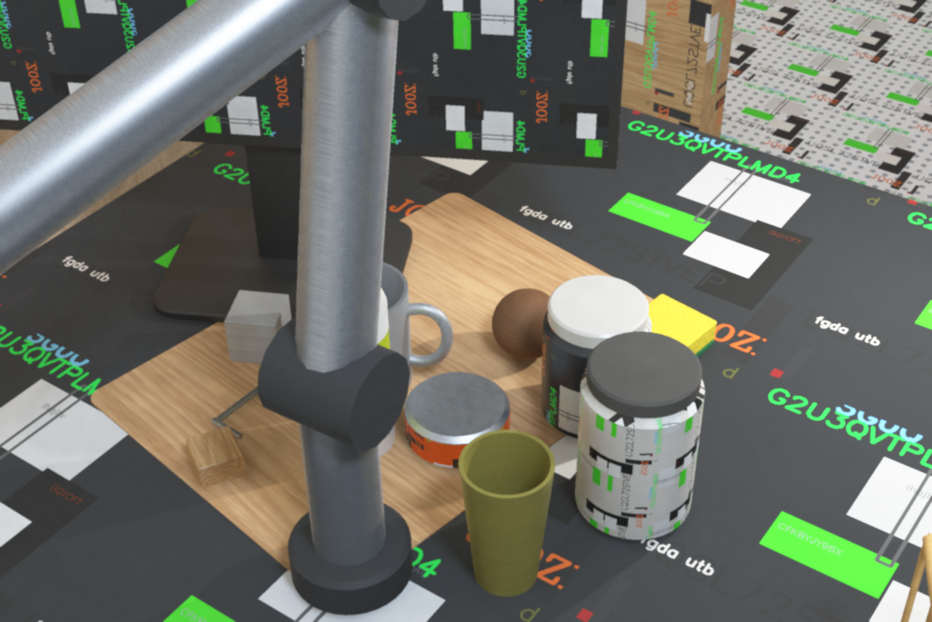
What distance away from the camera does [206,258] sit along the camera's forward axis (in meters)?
1.31

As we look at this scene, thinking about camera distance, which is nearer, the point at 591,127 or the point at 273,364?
the point at 273,364

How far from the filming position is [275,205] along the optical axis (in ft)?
4.16

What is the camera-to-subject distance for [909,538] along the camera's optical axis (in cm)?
103.6

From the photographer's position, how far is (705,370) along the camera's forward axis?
3.901ft

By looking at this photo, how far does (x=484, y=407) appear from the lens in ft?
3.62

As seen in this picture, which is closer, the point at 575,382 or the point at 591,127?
the point at 575,382

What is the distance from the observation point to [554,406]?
111.1cm

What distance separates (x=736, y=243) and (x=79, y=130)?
30.61 inches

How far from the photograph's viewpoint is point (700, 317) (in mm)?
1202

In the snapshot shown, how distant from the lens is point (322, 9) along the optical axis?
0.74m

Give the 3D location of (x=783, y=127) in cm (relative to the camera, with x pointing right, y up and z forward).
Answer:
(69.1, 39.8, 300.7)

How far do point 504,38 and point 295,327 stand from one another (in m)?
0.36

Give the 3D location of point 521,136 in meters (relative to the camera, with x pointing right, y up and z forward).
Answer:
(0.047, 0.148, 1.174)

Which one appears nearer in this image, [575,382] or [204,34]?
[204,34]

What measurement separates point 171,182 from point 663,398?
678mm

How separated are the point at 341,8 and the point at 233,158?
0.74 metres
